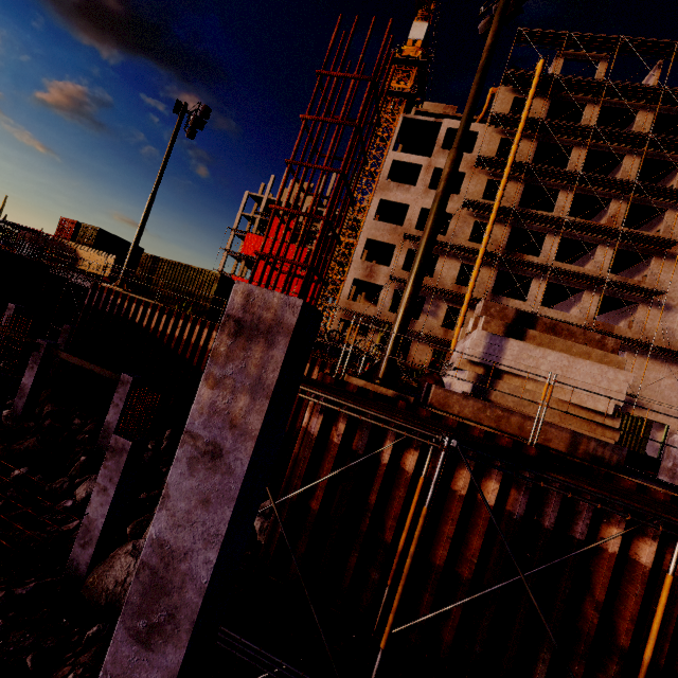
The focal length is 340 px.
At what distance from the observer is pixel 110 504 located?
8367 millimetres

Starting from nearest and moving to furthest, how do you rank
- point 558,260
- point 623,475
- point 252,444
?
1. point 252,444
2. point 623,475
3. point 558,260

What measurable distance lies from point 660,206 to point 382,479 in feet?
115

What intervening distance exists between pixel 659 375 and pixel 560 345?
24.6 metres

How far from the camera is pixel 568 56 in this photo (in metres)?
30.1

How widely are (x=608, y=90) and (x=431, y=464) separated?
3793 cm

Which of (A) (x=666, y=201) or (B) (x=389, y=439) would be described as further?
(A) (x=666, y=201)

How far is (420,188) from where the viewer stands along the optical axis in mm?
31547

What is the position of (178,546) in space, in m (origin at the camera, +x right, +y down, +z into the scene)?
(-1.22, 1.57, 2.57)

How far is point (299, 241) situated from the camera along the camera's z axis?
2715 mm

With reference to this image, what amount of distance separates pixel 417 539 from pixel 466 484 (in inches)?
75.5

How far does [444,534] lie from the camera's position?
6.27m

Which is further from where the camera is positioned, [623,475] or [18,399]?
[18,399]

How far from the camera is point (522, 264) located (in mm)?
28234

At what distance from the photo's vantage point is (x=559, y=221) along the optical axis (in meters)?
27.7

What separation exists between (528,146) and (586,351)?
2838 centimetres

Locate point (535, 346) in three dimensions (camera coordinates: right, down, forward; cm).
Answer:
(539, 22, 930)

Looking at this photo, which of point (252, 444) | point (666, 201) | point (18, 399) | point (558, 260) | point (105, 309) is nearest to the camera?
point (252, 444)

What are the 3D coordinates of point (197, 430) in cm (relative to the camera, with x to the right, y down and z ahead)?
(-110, 71, 264)

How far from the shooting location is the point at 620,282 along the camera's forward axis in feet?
84.5

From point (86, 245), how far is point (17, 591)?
37.2 metres

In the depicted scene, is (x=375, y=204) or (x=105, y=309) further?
(x=375, y=204)

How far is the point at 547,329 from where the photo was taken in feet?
32.8
